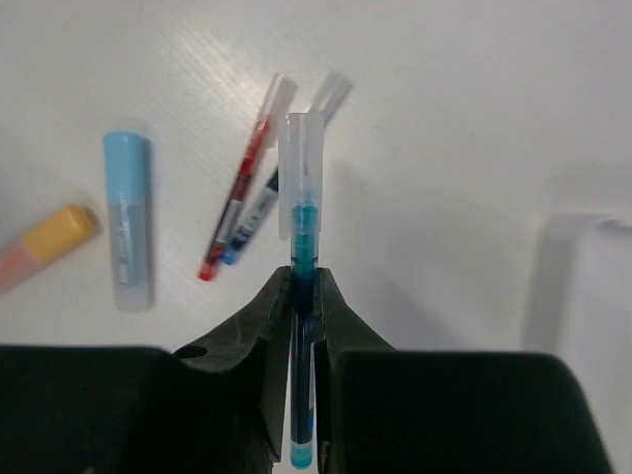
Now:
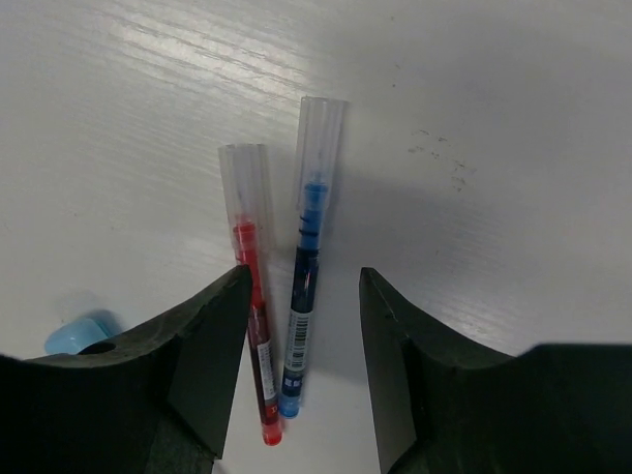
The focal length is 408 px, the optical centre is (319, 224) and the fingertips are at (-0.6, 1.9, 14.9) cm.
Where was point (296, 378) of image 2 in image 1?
[246, 235]
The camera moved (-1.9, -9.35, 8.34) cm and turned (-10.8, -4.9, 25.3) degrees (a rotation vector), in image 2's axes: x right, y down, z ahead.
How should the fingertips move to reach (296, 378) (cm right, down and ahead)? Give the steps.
Same point in image 1: (246, 235)
Lens distortion: small
With the camera's turn undone = (246, 235) rotated by (10.8, 4.9, -25.3) degrees = (275, 183)
Parallax in y = 183 - 378 = -195 px
Pixels from centre = 183 - 224 = -41 px
Depth = (focal length * move down - pixels from centre * move ahead) / parallax = (408 * (-9.35) - (-41) * 8.34) / (-195) = (-3814.8 - (-341.94)) / (-195) = -3472.86 / (-195) = 17.8 cm
Right of the camera = (x - centre x) * depth / focal length = (296 - 319) * 17.8 / 408 = -1.0 cm
Down from the camera = (y - centre y) * depth / focal length = (378 - 224) * 17.8 / 408 = 6.7 cm
Offset = (right, down, depth) - fingertips = (-1.0, 6.7, 17.8) - (-0.6, 1.9, 14.9) = (-0.4, 4.8, 2.9) cm
Would the fingertips close on that exact spot? no
